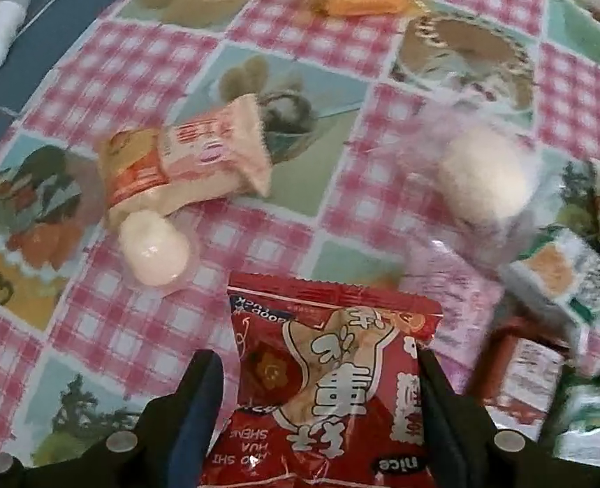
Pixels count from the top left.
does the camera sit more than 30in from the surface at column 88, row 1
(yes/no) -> No
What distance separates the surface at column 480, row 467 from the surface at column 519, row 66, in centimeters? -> Close to 33.2cm.
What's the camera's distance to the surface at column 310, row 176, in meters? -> Depth: 0.257m.
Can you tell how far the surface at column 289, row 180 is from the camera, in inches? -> 10.1in.
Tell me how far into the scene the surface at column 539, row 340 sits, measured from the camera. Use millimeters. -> Looks like 196mm.
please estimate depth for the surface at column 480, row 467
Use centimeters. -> Approximately 6.8cm.
